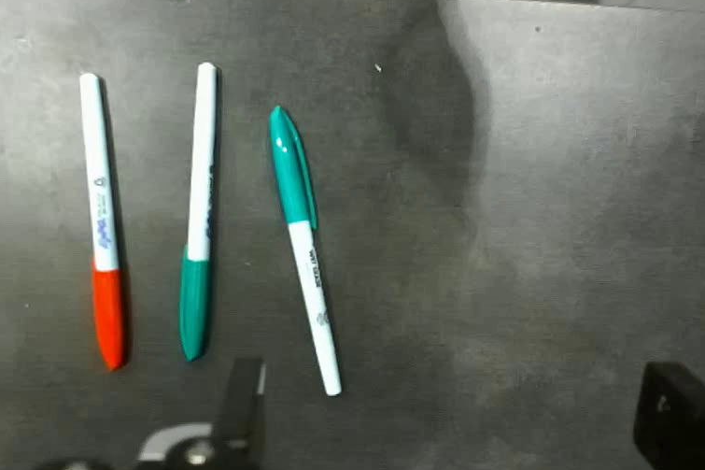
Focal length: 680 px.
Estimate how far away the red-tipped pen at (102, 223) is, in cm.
32.7
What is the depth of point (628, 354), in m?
0.351
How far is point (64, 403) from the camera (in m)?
0.360
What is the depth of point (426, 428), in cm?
36.2
